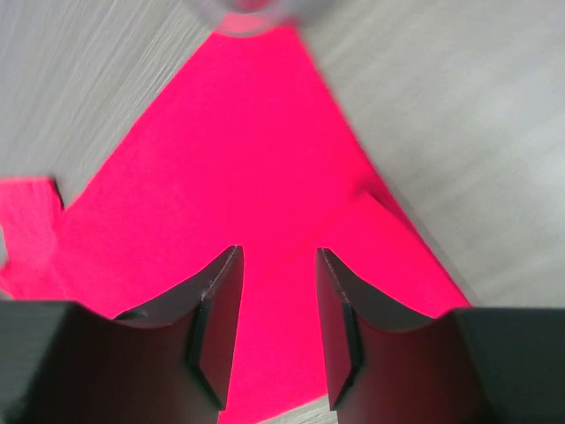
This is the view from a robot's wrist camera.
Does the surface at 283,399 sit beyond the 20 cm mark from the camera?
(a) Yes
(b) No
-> a
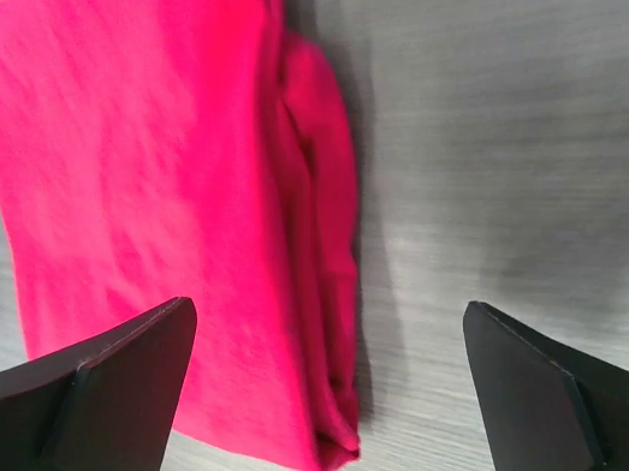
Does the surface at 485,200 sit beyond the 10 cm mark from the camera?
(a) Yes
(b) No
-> a
